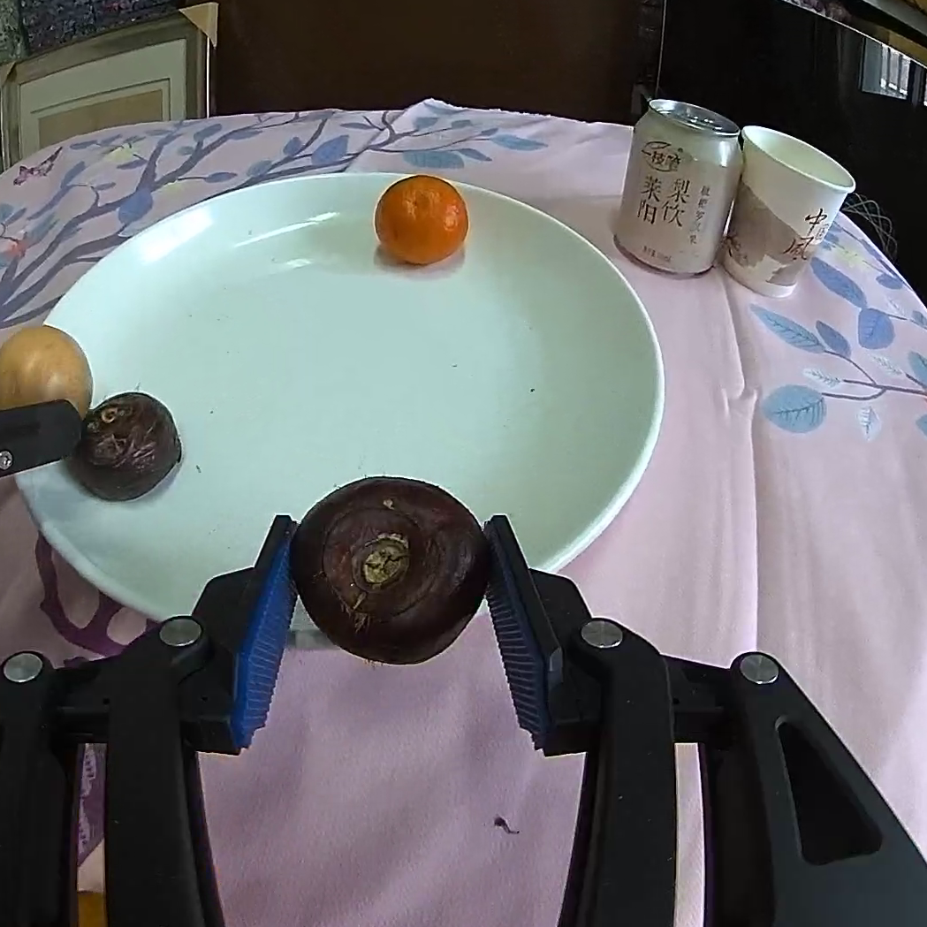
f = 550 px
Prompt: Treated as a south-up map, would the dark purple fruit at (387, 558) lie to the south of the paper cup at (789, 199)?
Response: no

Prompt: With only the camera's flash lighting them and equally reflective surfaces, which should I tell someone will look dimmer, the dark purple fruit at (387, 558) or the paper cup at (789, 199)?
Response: the paper cup

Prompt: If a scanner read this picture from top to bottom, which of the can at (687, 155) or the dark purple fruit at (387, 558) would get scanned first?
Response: the can

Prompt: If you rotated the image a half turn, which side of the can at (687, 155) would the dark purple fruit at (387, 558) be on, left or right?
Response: right

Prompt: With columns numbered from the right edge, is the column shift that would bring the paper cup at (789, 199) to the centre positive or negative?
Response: positive

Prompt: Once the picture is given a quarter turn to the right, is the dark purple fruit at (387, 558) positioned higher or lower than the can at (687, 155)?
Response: higher

